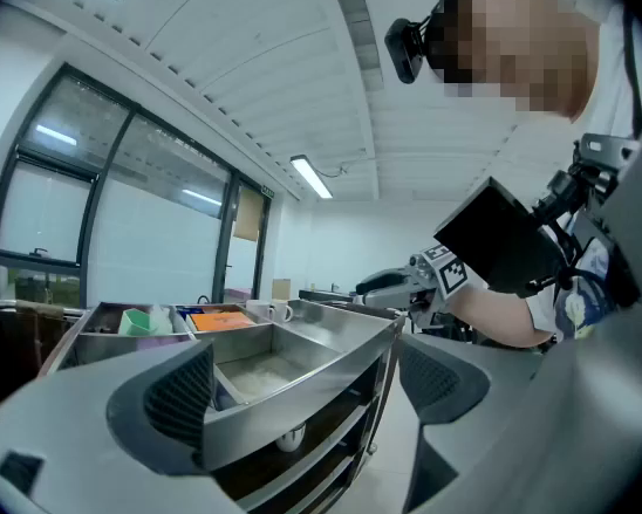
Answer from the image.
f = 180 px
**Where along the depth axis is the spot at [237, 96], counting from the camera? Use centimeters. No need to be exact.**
The camera is 137 cm from the spot at [237, 96].

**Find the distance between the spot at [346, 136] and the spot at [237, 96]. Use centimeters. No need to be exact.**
Close to 139 cm.

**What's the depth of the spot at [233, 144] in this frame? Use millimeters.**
Roughly 1895 mm.

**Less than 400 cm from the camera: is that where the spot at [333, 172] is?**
yes

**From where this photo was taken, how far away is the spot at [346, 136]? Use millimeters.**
2020 mm or so.

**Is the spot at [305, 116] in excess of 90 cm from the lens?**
yes

